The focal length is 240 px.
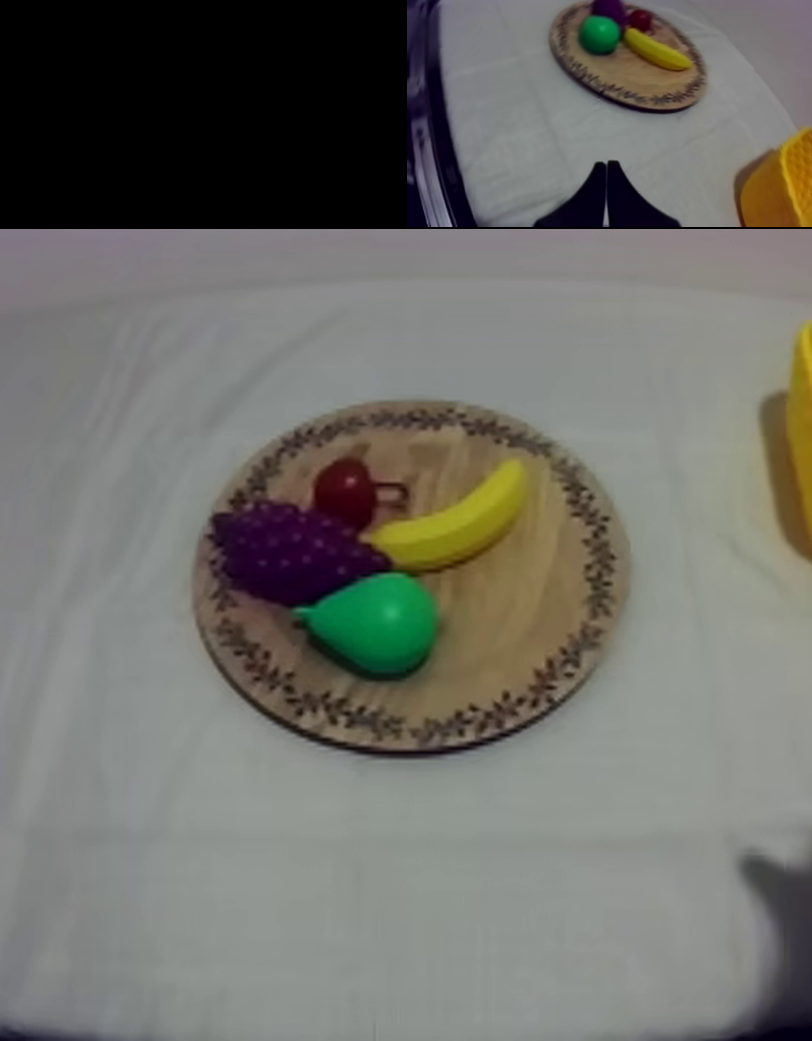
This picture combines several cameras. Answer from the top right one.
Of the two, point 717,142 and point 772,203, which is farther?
point 717,142

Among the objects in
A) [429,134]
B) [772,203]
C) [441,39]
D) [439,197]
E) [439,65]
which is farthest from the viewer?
[441,39]

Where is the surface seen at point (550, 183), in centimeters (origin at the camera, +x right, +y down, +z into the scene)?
(-7.3, 7.6, 24.6)

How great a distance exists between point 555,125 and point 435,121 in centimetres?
16.1

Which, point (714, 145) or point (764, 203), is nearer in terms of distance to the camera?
point (764, 203)

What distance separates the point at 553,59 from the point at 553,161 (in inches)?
6.39

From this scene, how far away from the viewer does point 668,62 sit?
39.7 centimetres

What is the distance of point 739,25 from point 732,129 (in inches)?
14.04

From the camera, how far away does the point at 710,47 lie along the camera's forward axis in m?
0.531

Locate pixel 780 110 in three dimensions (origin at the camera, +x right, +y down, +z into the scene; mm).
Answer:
(435, -10, 508)

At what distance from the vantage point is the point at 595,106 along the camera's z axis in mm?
321

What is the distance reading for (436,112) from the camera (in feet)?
0.774

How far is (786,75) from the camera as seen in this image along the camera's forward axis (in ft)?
1.648

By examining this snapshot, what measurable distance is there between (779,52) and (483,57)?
671mm

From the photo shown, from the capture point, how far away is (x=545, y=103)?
0.977 ft

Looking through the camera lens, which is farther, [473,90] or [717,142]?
[717,142]

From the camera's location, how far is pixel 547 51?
0.349 m

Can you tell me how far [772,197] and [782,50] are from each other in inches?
17.42

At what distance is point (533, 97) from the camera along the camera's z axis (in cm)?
29.6

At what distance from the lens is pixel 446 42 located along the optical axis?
0.293 m

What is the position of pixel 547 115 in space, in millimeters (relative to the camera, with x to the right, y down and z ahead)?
(-87, 1, 288)

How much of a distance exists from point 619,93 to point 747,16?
0.486m

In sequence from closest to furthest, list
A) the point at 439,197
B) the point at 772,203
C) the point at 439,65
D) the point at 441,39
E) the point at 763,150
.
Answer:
the point at 439,197 → the point at 772,203 → the point at 439,65 → the point at 441,39 → the point at 763,150
